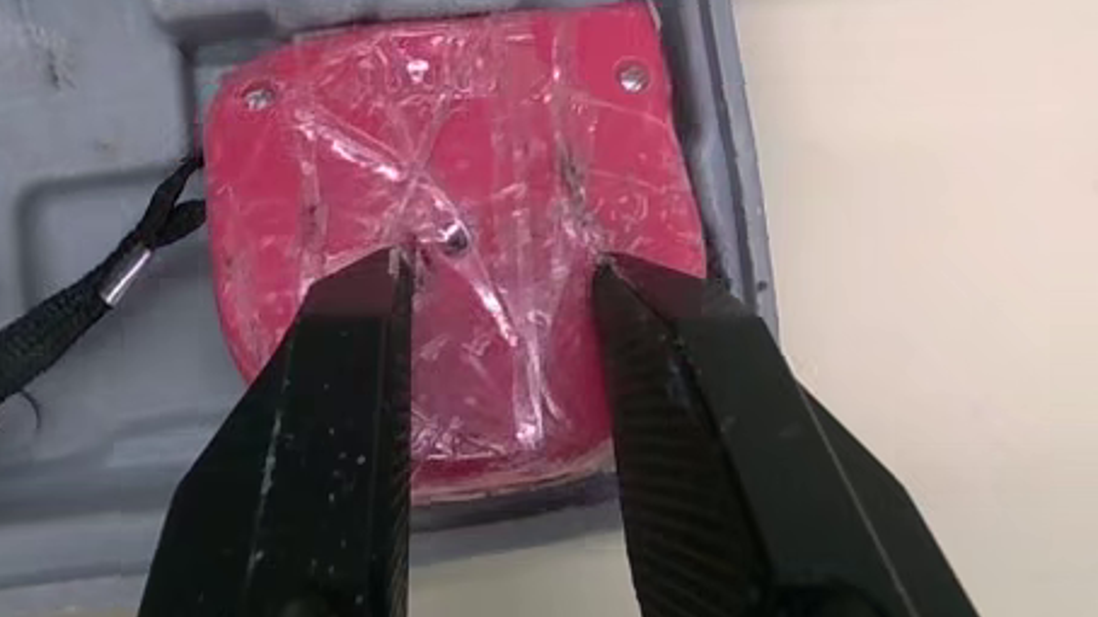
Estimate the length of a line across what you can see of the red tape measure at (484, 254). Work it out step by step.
Actual size ~ 5.5 cm
Edges: (215, 294), (699, 224)
Size in the image = sqrt((699 - 215)**2 + (294 - 224)**2) = 489 px
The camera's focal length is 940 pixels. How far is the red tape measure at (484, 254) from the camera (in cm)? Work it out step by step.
Distance from the camera = focal length * actual size / size in the image = 940 * 5.5 / 489 = 10.6 cm
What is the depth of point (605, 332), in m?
0.10
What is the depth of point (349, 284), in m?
0.09
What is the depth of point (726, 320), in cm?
8.0
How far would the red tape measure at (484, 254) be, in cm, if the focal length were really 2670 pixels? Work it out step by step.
Distance from the camera = focal length * actual size / size in the image = 2670 * 5.5 / 489 = 30.0 cm
